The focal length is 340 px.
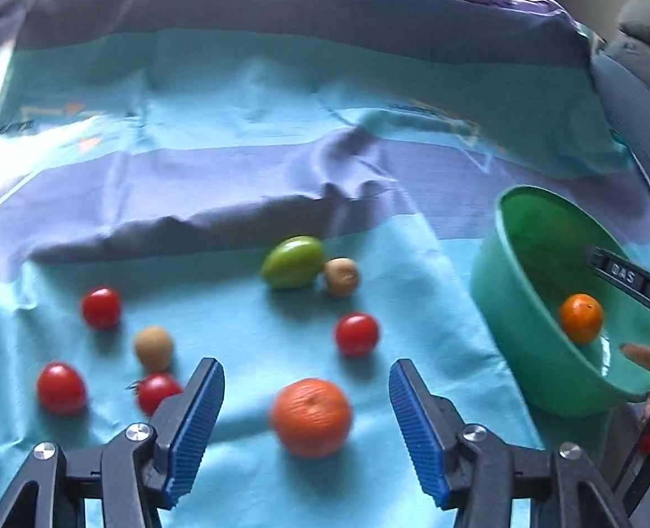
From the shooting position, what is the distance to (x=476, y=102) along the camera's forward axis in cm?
54.6

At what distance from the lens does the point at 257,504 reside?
0.471 ft

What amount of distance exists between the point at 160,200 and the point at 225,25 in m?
0.341

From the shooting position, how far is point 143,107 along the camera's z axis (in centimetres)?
35.2

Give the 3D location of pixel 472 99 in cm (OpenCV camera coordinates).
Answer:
(27.8, -30.9, 54.6)

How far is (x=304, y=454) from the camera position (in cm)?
15.1

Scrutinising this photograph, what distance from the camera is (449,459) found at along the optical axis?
0.223 feet

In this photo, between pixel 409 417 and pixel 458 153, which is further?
pixel 458 153

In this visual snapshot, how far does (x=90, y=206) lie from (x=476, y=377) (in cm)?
31.9

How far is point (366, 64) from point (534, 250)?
1.325 ft

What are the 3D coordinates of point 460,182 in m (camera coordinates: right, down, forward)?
(0.161, -0.098, 0.377)

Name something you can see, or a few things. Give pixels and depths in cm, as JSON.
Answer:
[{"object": "green fruit", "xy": [293, 262], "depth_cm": 22.5}, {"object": "small orange", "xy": [581, 318], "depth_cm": 23.4}, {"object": "green bowl", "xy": [522, 305], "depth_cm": 17.3}, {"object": "large orange", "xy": [311, 418], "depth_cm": 15.0}, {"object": "striped blue cloth", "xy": [254, 138], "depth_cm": 35.1}]

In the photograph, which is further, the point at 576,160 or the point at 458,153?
the point at 576,160

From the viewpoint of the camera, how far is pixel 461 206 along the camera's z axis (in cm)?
34.5

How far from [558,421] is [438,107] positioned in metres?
0.512

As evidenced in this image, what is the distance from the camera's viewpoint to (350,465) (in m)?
0.167

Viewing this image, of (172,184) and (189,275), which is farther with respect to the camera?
(172,184)

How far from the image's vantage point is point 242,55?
418 millimetres
